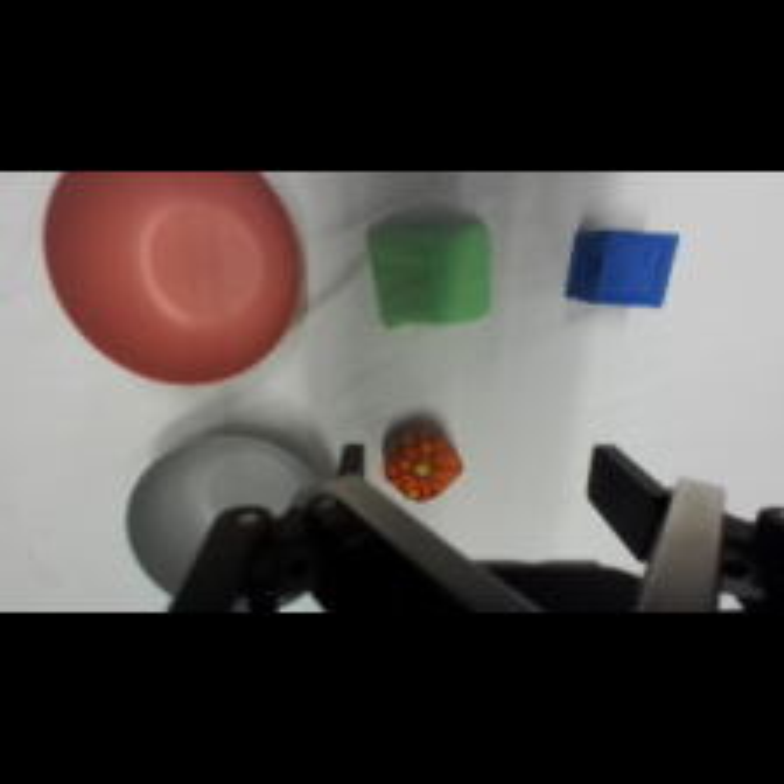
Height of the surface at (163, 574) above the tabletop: 0.04 m
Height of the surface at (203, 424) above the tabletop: 0.00 m
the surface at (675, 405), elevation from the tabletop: 0.00 m
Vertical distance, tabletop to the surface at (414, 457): 0.05 m
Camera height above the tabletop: 0.38 m
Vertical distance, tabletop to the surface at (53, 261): 0.06 m
